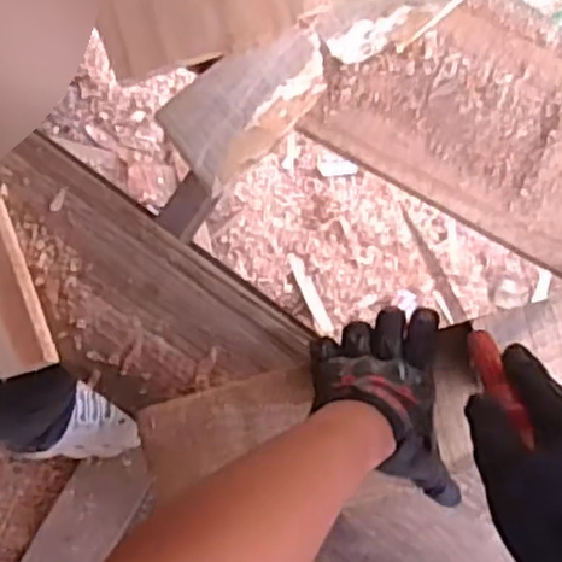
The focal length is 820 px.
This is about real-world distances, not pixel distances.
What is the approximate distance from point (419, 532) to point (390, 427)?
211 mm

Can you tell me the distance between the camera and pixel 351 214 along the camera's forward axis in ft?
4.864

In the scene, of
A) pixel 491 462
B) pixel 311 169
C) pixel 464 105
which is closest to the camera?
pixel 491 462

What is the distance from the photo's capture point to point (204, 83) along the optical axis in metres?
0.710

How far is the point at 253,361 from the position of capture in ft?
2.348

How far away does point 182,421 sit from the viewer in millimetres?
661

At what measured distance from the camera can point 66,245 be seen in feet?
2.410

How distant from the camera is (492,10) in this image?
76.3 cm

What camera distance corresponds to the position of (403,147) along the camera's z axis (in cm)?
72.8

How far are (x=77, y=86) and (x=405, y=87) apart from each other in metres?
0.789

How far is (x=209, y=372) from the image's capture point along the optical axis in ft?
2.360

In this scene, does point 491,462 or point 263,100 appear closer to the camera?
point 491,462

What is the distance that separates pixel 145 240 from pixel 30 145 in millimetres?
136

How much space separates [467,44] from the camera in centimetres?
73.4

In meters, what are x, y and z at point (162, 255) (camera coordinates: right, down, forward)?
(-0.107, -0.023, 0.732)

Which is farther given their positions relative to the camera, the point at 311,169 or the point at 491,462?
the point at 311,169

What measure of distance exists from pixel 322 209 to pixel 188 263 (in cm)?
77.0

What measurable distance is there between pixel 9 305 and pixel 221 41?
290 mm

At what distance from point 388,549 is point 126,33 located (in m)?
0.498

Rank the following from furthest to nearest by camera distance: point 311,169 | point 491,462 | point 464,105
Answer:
1. point 311,169
2. point 464,105
3. point 491,462

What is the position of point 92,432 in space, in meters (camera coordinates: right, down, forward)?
(-0.299, 0.240, 1.283)

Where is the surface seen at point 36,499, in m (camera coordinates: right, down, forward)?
(-0.408, 0.366, 1.350)
